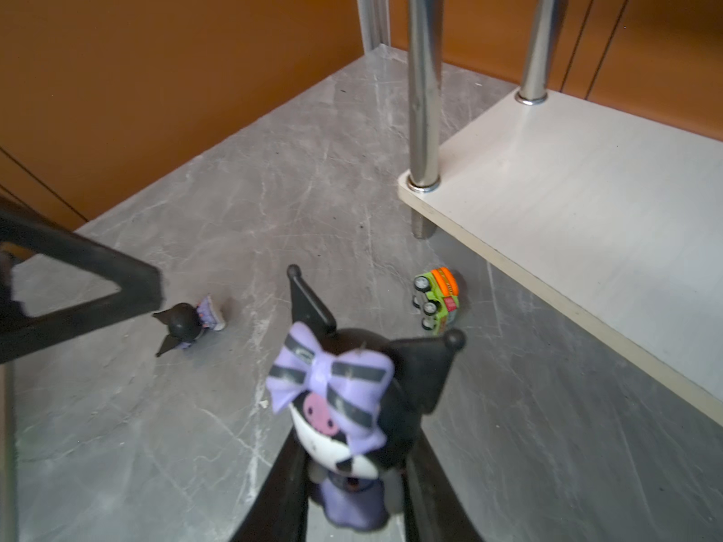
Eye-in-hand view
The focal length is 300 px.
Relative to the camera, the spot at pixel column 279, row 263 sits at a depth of 13 inches.
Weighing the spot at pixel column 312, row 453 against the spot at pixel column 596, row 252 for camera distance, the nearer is the spot at pixel column 312, row 453.
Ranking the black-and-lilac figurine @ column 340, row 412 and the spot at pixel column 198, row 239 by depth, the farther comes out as the spot at pixel column 198, row 239.
